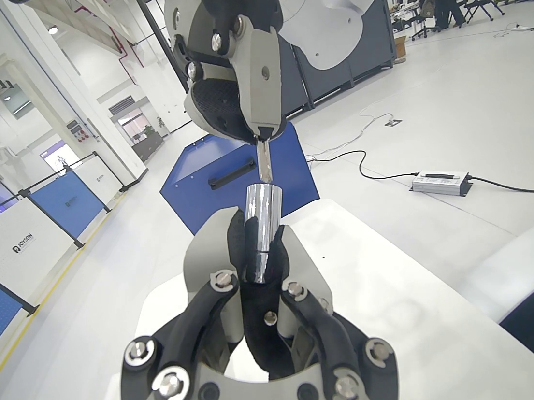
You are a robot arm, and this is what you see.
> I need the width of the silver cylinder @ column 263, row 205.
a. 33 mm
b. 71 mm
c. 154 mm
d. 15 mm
d.
